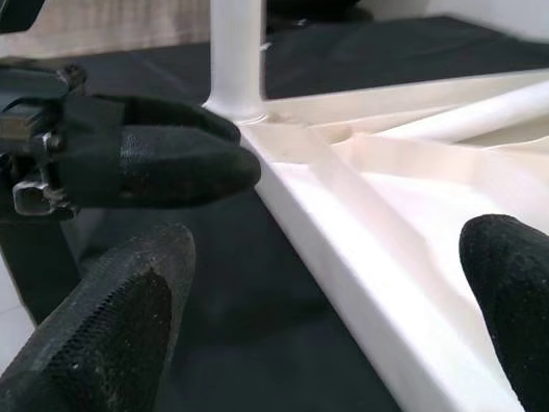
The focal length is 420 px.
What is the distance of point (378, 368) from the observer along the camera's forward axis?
20.1 cm

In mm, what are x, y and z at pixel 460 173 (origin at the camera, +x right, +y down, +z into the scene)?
(136, -24, 301)

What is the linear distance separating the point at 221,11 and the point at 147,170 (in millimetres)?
177

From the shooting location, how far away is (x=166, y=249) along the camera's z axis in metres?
0.086

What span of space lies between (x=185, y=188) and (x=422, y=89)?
0.991ft

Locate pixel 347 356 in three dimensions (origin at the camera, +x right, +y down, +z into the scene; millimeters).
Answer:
(37, 76, 213)

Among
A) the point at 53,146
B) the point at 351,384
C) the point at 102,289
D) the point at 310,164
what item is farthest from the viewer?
the point at 310,164

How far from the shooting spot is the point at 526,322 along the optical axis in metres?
0.074

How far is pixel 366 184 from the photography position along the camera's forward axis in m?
0.268

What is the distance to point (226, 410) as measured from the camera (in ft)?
0.630

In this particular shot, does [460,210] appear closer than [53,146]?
No

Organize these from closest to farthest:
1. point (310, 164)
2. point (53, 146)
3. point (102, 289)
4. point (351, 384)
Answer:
point (102, 289) < point (53, 146) < point (351, 384) < point (310, 164)

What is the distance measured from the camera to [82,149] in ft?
0.459

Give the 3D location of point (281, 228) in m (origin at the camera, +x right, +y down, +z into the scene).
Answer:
(0.005, 0.015, 0.283)

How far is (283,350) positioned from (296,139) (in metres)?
0.147

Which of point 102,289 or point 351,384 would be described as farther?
point 351,384

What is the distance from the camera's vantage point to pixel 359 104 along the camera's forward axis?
349 millimetres

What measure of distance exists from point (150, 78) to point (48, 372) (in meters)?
0.473

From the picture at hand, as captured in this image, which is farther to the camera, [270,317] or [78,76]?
[270,317]

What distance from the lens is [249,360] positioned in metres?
0.210

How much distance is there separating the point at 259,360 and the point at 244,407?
23mm

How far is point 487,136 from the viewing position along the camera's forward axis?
1.090 feet

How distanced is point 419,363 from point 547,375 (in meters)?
0.108
